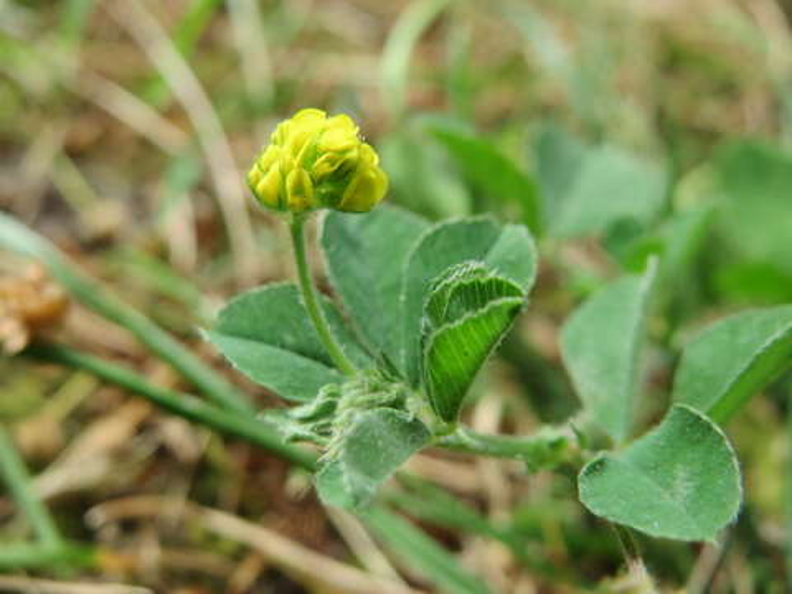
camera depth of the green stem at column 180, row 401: 88 millimeters
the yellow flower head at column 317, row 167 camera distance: 69 millimeters
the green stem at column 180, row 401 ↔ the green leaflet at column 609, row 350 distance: 24 millimeters
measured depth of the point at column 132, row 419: 99 millimeters
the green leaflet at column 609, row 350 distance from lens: 84 millimeters
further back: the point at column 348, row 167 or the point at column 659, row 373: the point at column 659, row 373
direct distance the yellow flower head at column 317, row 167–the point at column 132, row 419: 36 millimeters
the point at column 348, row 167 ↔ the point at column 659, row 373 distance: 43 millimeters
